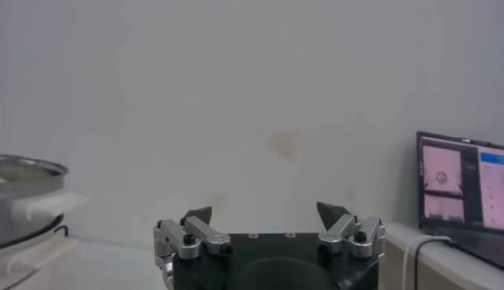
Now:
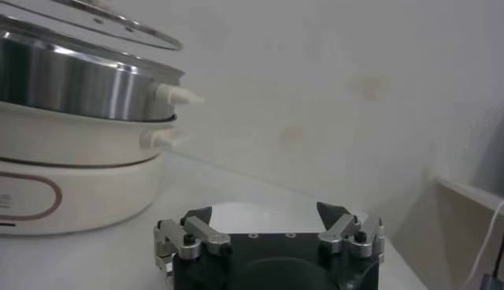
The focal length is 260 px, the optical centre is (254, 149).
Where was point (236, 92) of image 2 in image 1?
[154, 166]
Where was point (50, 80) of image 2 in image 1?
out of view
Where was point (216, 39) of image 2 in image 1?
[128, 116]
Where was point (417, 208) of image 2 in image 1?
hidden
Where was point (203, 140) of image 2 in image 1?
[125, 221]
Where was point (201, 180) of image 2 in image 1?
[117, 272]
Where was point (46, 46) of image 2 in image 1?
out of view
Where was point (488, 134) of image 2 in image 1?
[395, 171]
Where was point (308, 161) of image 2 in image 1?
[238, 225]
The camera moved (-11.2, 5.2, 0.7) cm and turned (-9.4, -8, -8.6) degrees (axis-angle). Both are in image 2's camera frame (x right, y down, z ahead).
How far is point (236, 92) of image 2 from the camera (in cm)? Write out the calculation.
In image 1: (154, 166)
Lens distortion: small
Without the rotation = (154, 166) rotated by (9.4, 8, 8.6) degrees = (195, 112)
Disparity in x = 195 - 236 = -41 px
Pixels from centre = 195 - 254 = -59 px
Depth = (focal length × move right - pixels from centre × move ahead) / disparity = (260 × (-11.2) - (-59) × 0.7) / (-41) = (-2912 - (-41.3)) / (-41) = -2870.7 / (-41) = 70.0 cm
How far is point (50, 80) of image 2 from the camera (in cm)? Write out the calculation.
In image 1: out of view, so can't triangulate
Depth by eye ≈ 24.4 cm
